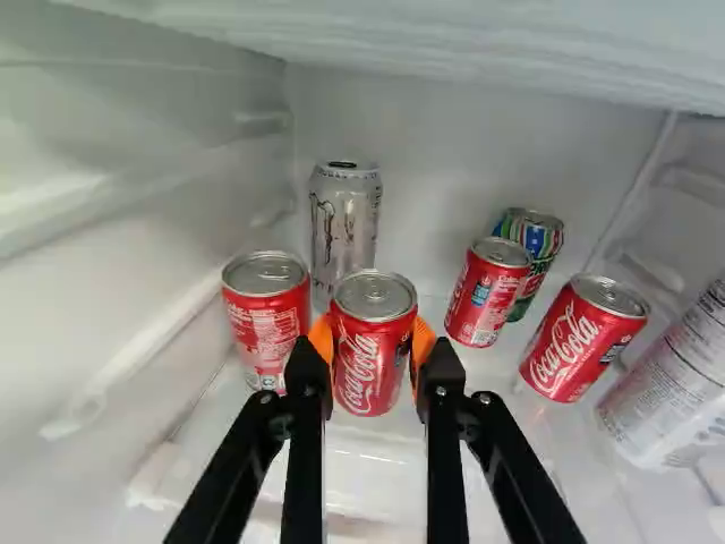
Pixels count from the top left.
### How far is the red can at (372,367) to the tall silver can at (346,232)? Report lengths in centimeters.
13.2

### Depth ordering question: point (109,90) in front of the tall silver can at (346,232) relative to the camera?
yes

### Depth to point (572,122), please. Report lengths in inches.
9.9

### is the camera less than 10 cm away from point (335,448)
no

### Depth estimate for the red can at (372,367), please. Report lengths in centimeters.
13.4

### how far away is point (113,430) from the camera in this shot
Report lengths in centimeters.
14.0

